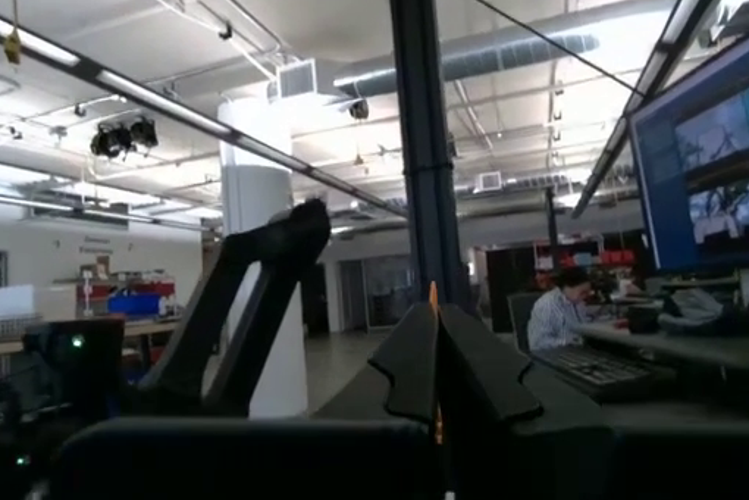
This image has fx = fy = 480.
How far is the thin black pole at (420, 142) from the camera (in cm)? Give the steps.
Real span ≈ 3.8 cm
Edges: (403, 144), (447, 139)
Span in pixels = √((447 - 403)² + (144 - 139)²) = 44 px
Distance = focal length · real span / span in pixels = 480 · 3.8 / 44 = 41.5 cm
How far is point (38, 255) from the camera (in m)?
5.036
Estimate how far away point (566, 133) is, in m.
5.294
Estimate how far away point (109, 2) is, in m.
2.993
